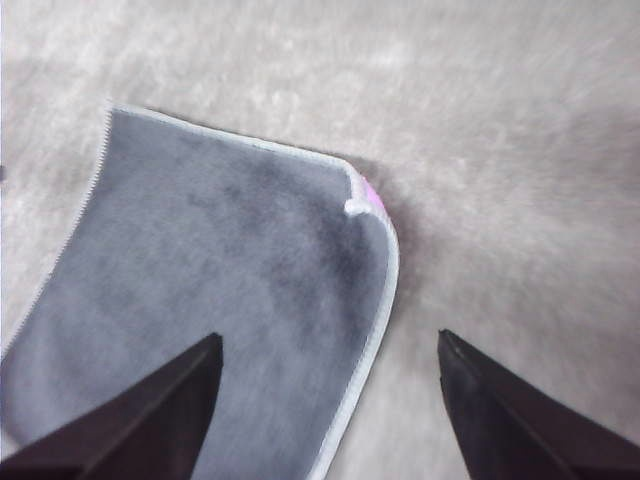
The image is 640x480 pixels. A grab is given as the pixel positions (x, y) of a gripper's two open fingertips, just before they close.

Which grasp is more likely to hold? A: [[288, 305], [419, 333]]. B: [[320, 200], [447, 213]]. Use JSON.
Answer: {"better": "B", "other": "misses"}

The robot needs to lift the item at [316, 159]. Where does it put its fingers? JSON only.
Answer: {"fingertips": [[329, 210], [373, 143]]}

